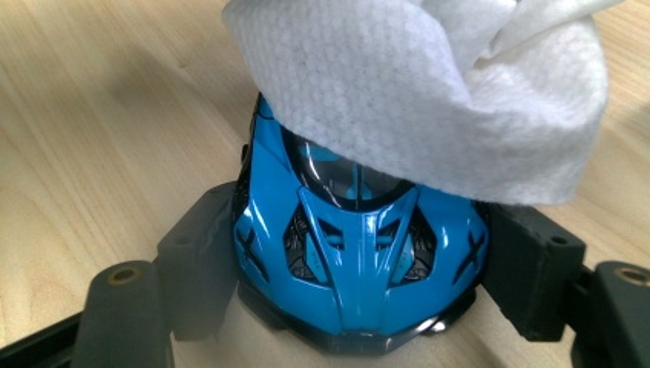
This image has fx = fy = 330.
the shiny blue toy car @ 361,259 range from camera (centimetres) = 7.1
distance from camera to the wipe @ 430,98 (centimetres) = 7.2
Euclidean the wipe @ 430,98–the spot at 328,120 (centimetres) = 2.4
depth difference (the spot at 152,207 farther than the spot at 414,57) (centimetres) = 4.3
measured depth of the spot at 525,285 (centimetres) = 6.8
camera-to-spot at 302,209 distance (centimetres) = 7.6
